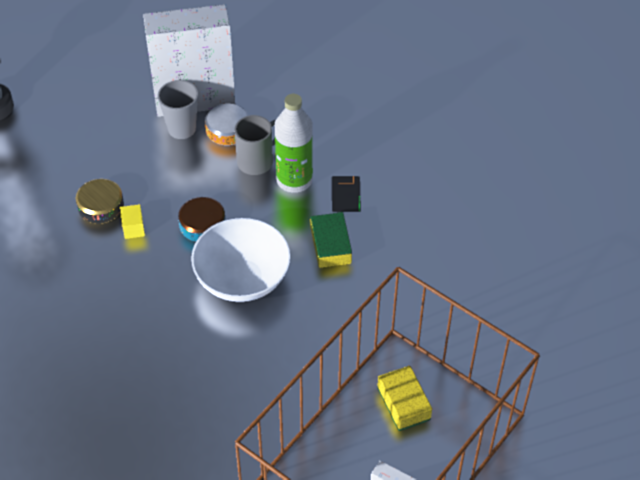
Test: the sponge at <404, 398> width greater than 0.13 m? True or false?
false

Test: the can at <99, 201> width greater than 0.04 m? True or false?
true

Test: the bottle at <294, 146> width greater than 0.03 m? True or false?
true

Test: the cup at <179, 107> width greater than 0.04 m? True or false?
true

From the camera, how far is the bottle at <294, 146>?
approximately 2.27 m

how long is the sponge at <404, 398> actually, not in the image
approximately 0.10 m

